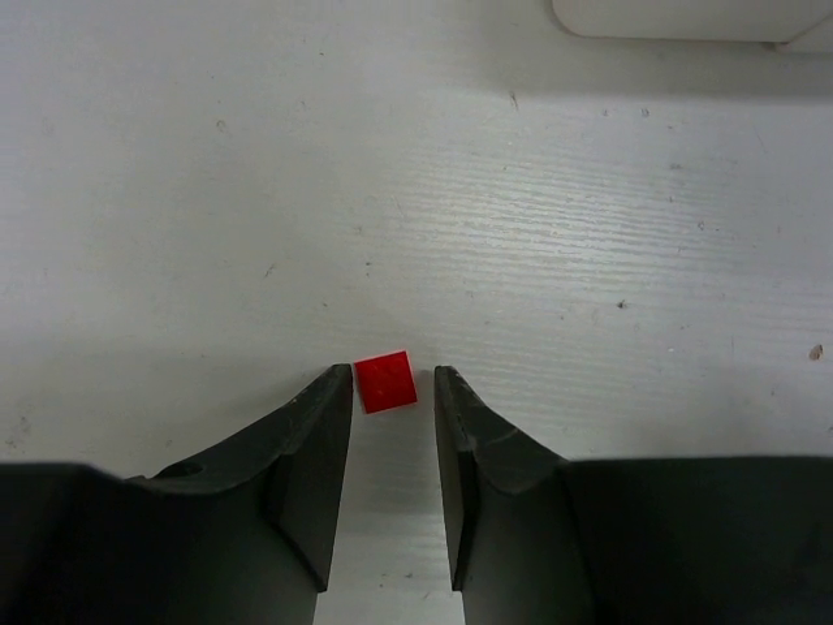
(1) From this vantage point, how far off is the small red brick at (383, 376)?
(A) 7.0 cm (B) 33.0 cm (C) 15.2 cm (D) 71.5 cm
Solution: (C)
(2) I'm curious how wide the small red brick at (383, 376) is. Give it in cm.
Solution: 1.7 cm
